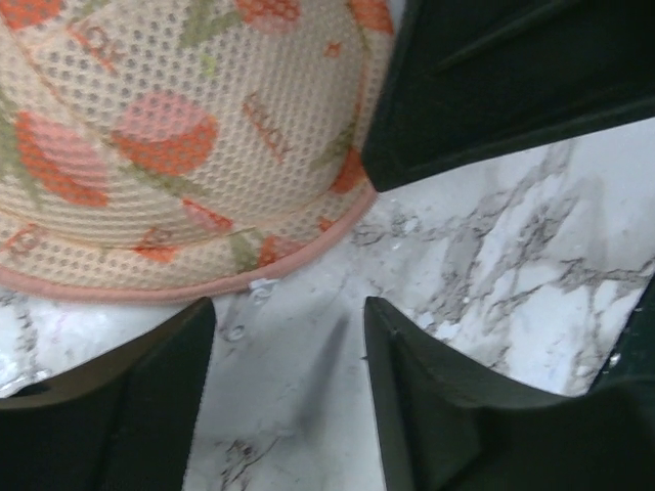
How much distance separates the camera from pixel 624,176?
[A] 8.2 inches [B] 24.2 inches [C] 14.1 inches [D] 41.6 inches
A
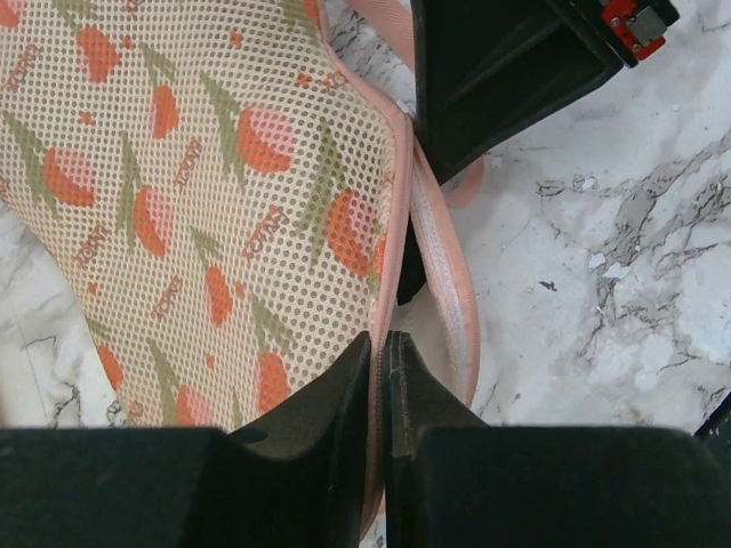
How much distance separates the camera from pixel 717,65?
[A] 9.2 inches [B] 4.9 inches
A
